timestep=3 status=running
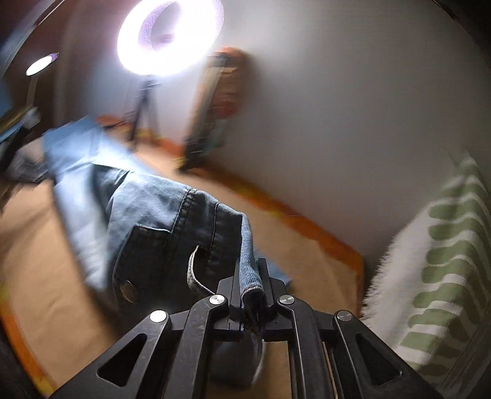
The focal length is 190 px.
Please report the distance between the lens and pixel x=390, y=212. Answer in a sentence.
That's 38.8 centimeters.

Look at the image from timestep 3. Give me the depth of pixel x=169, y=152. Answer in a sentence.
I'd say 49.9 centimeters.

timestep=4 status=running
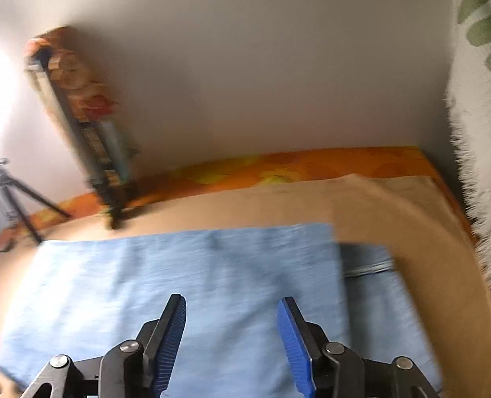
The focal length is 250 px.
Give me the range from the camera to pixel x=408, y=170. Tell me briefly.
Roughly 32.4 centimeters from the viewpoint.

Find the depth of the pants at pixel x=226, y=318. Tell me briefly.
Looks like 19.6 centimeters.

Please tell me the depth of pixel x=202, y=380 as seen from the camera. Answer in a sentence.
Its depth is about 15.6 centimeters.

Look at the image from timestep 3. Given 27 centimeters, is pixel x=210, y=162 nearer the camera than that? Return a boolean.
False

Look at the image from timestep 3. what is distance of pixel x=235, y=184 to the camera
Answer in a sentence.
It's 48.2 centimeters away.

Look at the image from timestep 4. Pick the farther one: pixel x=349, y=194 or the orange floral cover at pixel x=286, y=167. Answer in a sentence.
The orange floral cover at pixel x=286, y=167 lies farther out.

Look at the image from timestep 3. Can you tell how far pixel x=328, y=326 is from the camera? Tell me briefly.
Roughly 6.4 centimeters from the viewpoint.

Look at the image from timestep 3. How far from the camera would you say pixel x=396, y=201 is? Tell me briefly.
36.8 centimeters, roughly.

